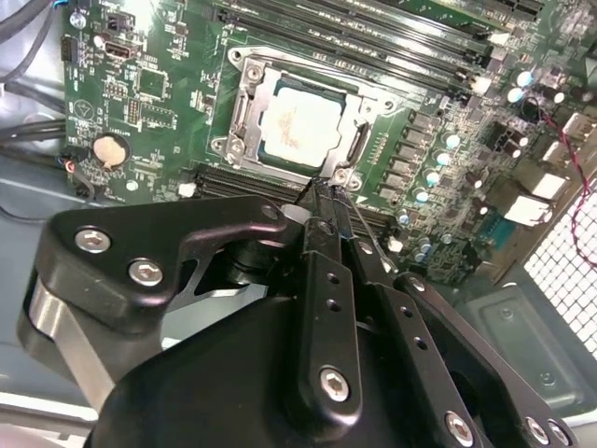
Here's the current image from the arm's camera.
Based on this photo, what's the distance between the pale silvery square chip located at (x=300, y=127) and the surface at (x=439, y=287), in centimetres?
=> 17.1 cm.
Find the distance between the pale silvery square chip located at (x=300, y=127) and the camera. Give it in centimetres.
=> 22.3 cm.
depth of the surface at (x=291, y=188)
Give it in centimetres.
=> 25.2 cm.
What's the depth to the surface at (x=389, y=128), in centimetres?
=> 23.0 cm.
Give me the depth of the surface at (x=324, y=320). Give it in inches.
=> 3.0 in.
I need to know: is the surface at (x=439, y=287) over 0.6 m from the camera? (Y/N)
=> N.
